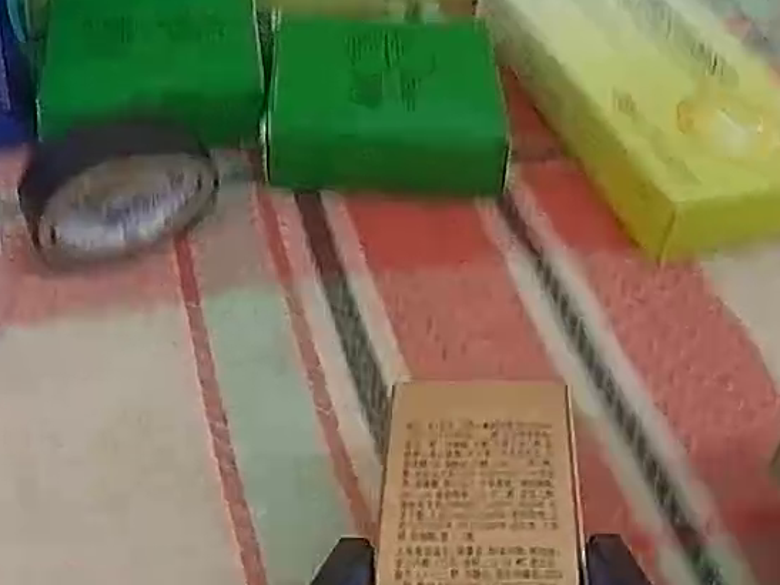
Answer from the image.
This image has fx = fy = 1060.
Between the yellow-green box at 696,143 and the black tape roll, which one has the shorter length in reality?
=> the black tape roll
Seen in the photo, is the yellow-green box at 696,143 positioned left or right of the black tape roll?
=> right
